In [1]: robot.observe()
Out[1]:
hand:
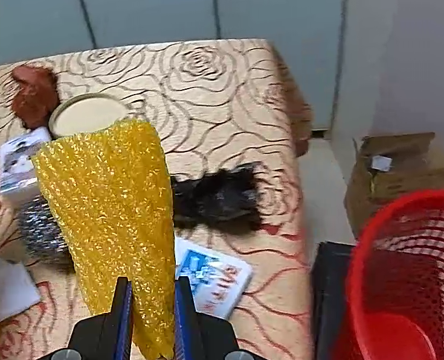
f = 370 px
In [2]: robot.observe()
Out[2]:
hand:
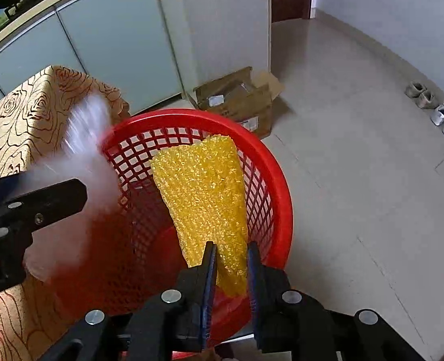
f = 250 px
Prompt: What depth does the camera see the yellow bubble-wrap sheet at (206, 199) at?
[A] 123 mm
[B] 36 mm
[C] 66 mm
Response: A

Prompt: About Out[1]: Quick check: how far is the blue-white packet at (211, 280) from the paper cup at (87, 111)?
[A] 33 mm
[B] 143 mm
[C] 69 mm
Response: B

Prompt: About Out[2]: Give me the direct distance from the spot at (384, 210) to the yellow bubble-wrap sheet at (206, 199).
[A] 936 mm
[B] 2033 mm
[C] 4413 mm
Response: A

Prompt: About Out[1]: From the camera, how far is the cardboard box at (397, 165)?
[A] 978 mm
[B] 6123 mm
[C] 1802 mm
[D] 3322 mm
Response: A

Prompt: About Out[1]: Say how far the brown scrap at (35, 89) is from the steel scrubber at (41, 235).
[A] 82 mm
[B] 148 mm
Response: B

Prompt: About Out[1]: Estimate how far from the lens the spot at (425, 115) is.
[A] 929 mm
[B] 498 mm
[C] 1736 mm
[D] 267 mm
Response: A

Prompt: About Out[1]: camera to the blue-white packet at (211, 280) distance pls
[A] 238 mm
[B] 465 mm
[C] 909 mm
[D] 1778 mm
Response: A

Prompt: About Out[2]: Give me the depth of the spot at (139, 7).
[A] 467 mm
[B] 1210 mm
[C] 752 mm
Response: C

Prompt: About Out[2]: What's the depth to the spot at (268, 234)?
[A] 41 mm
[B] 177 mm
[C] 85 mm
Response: B

